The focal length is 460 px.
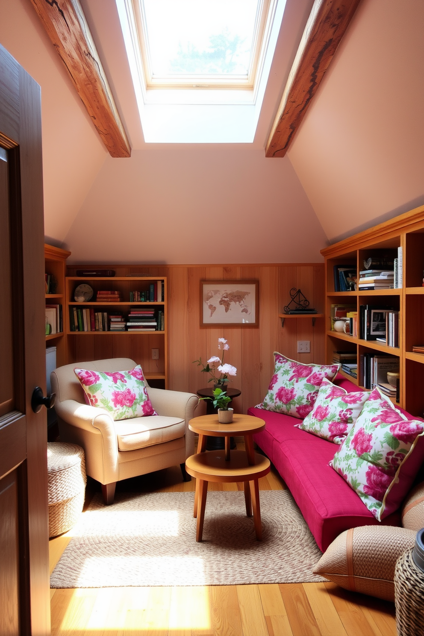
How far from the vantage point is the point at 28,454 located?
134 cm

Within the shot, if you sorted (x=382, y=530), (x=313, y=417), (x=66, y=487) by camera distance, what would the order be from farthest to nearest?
(x=313, y=417) → (x=66, y=487) → (x=382, y=530)

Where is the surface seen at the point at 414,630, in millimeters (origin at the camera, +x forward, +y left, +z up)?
(1385, -603, -931)

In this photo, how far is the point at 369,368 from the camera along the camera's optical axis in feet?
10.8

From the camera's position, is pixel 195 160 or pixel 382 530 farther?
pixel 195 160

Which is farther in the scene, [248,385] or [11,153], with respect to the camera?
[248,385]

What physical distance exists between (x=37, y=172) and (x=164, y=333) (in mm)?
3013

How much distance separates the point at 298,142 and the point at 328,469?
7.22ft

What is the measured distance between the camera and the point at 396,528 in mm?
2018

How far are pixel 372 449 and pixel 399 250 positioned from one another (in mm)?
1174

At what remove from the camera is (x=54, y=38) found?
78.7 inches

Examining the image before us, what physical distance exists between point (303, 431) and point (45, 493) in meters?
2.21

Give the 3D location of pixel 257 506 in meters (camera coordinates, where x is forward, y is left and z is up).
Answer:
(2.62, -0.25, -1.06)

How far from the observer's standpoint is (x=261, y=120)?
10.0 feet

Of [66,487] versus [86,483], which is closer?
[66,487]

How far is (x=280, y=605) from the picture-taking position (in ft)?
6.78

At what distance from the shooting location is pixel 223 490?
3338mm

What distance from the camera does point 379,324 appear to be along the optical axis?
319cm

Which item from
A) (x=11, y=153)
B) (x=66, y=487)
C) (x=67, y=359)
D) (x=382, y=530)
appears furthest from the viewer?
(x=67, y=359)

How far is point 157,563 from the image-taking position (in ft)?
7.89

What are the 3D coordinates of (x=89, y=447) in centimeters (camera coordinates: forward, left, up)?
(310, 82, -86)

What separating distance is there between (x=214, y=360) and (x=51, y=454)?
1346 millimetres

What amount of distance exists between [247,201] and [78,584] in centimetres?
300
